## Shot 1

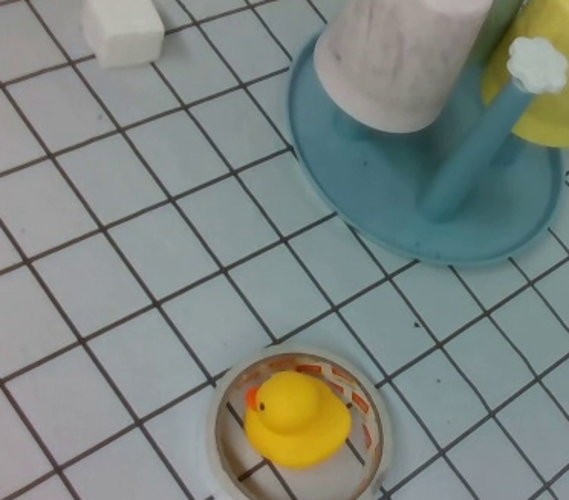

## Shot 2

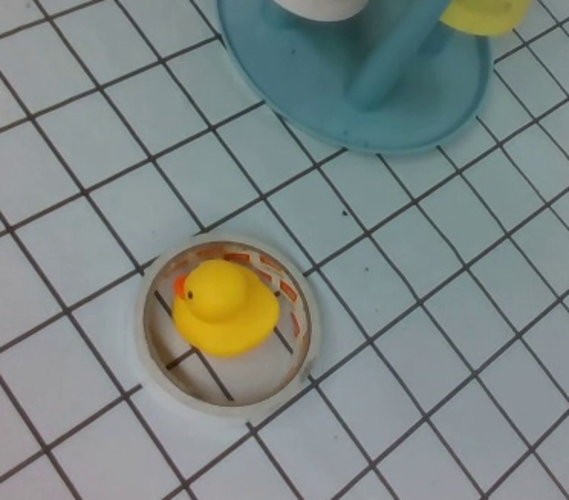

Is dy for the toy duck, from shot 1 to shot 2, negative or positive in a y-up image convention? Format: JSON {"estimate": "positive"}
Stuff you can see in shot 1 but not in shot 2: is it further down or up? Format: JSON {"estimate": "up"}
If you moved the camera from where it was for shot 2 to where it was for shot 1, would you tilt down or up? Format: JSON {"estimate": "up"}
